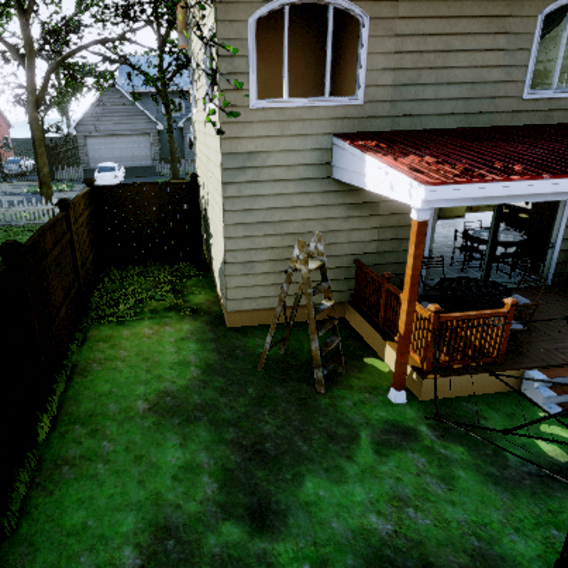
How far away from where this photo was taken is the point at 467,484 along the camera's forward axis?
538 cm

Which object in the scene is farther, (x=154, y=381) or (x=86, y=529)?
(x=154, y=381)

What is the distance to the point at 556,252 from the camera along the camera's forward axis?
10288mm

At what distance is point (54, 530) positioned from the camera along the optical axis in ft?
14.3

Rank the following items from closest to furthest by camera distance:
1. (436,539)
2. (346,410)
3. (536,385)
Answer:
(436,539) < (346,410) < (536,385)

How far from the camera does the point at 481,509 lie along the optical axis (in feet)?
16.6

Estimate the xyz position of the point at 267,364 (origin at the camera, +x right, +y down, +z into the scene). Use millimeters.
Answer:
(-330, 1383, 7718)

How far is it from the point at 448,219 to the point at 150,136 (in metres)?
25.3

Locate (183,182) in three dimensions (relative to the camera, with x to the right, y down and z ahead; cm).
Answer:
(-277, -275, 1208)

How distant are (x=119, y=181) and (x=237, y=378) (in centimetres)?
2490

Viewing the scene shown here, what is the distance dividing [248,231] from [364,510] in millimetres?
5137

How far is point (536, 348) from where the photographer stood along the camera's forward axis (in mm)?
7726

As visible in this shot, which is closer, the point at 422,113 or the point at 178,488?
the point at 178,488

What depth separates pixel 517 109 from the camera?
353 inches

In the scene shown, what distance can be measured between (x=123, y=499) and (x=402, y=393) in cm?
410

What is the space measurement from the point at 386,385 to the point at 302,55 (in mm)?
7584

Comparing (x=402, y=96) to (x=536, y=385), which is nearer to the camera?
(x=536, y=385)

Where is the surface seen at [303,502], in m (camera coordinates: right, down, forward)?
(0.19, 2.41, 4.96)

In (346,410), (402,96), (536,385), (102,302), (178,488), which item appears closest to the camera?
(178,488)

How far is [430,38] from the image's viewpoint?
8134 millimetres

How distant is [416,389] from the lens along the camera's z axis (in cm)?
698

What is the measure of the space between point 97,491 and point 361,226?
6451 millimetres

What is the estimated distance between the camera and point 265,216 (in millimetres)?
8433
